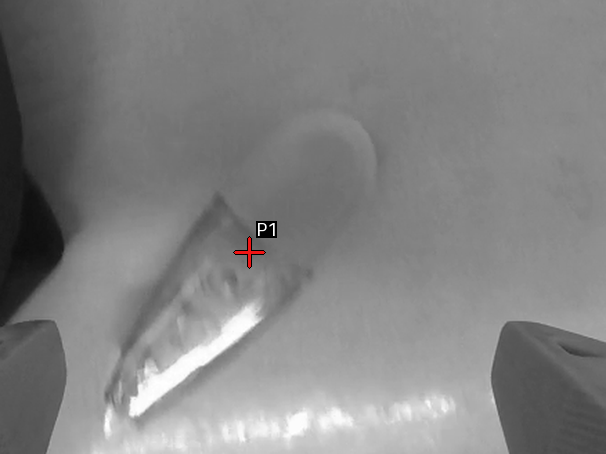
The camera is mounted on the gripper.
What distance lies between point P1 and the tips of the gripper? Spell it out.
Three centimetres
